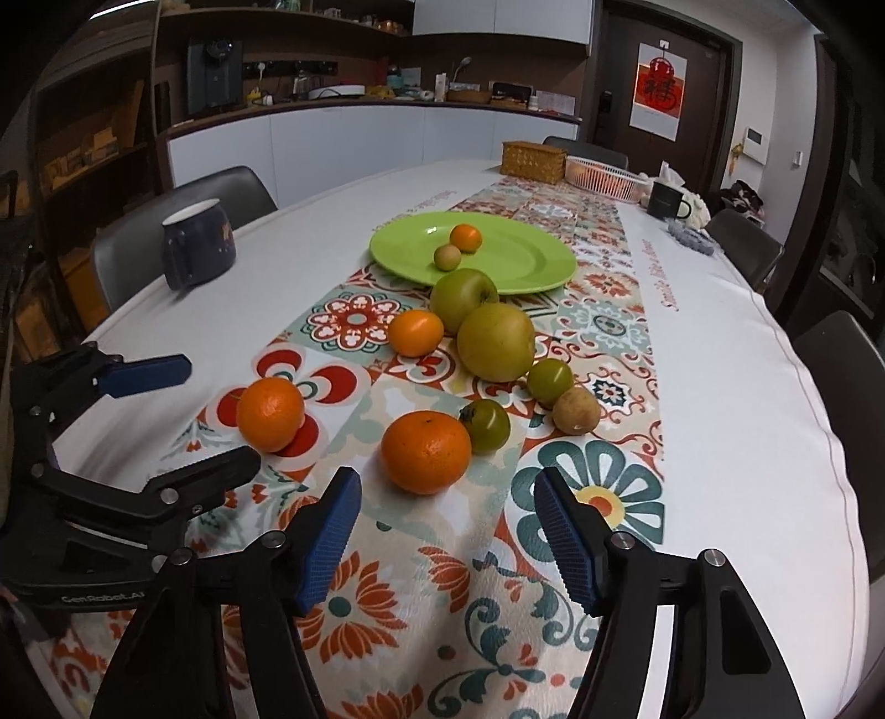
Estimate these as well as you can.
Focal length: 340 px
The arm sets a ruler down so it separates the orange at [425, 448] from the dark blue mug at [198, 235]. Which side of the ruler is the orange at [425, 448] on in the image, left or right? Right
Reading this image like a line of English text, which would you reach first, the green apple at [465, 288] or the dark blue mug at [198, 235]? The dark blue mug
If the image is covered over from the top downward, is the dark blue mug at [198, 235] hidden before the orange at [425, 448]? Yes
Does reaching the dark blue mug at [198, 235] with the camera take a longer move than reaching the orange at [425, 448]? Yes
